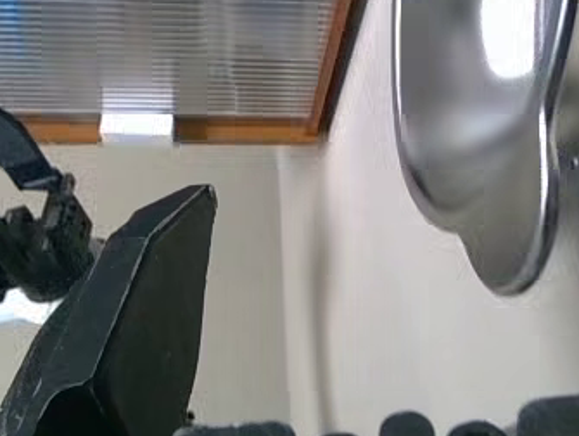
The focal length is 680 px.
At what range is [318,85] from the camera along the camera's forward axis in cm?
52.5

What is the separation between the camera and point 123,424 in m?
0.07

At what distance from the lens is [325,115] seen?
576 millimetres

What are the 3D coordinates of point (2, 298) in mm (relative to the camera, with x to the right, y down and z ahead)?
(-178, 49, 432)

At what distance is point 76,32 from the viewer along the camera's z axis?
45.1 centimetres

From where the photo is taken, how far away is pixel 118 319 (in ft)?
0.24

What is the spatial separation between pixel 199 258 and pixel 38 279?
361 millimetres

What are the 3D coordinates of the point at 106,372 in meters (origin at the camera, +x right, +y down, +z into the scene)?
(-0.018, 0.015, 0.069)

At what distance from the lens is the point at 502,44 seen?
19.7cm

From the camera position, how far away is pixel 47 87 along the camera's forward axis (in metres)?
0.51

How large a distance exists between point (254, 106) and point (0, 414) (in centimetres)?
49.8

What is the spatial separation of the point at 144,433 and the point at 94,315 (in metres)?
0.01

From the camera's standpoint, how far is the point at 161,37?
46.2 centimetres

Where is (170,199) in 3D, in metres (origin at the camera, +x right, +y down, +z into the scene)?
(-0.018, -0.003, 0.101)

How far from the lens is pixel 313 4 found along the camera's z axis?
1.468 ft
